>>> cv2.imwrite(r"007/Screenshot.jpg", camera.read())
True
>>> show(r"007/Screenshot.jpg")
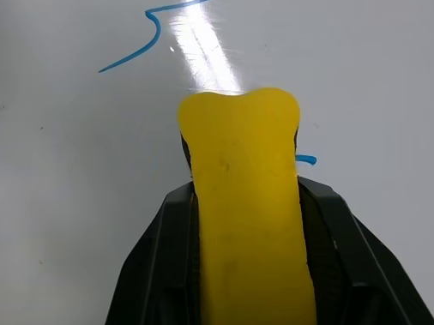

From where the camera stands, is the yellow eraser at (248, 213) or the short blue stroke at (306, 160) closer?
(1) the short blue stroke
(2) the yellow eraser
(2)
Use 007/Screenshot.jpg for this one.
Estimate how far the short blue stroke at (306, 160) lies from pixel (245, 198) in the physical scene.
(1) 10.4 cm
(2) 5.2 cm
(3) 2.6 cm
(2)
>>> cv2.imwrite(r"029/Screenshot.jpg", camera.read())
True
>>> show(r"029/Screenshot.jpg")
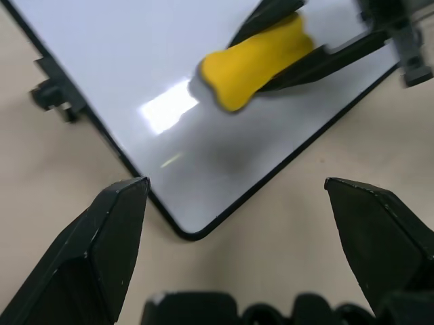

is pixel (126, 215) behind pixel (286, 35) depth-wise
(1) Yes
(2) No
(2)
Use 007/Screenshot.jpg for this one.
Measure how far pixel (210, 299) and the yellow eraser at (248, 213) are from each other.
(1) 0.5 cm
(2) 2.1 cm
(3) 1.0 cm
(2)
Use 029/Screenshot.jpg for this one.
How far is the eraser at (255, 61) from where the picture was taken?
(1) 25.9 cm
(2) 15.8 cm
(2)
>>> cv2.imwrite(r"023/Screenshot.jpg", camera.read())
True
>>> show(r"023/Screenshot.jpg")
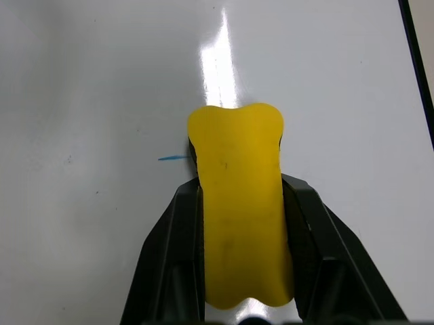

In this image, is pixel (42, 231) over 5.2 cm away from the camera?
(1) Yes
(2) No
(1)
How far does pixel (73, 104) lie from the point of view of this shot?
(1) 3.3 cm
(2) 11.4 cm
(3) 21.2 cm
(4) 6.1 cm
(2)
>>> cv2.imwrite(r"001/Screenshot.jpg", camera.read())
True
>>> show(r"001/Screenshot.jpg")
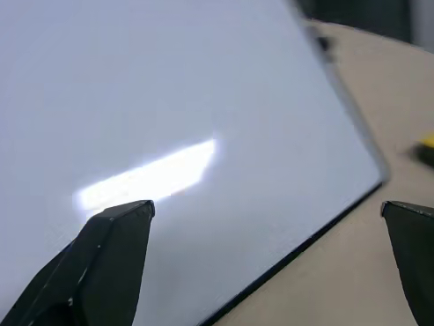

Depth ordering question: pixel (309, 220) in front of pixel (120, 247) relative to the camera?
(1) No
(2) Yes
(1)
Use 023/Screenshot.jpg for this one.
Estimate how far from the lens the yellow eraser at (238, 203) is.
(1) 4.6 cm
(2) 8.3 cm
(2)
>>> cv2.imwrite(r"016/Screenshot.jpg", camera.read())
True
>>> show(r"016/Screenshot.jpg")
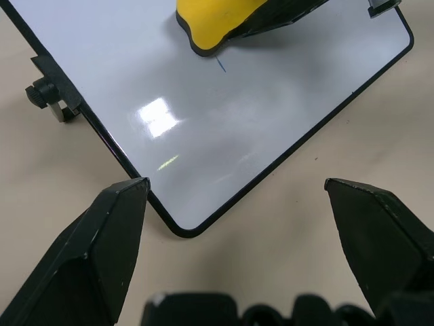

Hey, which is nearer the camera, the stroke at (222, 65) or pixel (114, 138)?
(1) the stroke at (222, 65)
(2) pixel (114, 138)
(2)
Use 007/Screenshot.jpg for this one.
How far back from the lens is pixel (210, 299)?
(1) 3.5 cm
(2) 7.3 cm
(2)
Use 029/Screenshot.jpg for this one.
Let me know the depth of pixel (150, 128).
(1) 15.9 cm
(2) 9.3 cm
(1)
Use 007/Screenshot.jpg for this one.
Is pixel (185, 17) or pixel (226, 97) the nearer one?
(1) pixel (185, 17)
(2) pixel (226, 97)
(2)
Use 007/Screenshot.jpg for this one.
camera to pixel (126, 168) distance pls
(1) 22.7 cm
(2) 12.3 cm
(2)
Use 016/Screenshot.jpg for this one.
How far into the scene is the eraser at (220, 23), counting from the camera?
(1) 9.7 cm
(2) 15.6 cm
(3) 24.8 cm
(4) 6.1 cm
(2)
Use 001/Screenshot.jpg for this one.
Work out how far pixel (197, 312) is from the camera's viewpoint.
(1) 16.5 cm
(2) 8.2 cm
(1)
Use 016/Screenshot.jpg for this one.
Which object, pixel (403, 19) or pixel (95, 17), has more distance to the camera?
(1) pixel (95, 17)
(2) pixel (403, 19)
(2)
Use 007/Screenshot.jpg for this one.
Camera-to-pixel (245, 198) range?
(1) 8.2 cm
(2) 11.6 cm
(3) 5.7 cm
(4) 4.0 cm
(1)
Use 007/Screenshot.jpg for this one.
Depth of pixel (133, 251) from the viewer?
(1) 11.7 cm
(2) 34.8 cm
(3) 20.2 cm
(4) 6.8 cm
(4)
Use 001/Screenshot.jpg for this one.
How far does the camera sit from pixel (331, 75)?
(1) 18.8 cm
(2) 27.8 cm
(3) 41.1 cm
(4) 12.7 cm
(2)
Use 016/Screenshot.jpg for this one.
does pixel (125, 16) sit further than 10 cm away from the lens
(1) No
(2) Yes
(2)
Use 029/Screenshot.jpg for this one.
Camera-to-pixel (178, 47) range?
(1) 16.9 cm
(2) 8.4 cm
(1)
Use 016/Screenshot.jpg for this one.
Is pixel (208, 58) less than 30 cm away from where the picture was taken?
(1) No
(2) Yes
(2)
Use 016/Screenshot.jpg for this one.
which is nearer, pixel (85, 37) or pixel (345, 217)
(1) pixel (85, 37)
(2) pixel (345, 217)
(2)
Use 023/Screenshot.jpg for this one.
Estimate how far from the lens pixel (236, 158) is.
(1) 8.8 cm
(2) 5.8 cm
(1)
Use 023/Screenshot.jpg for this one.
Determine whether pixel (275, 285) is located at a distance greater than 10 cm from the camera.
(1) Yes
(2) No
(2)
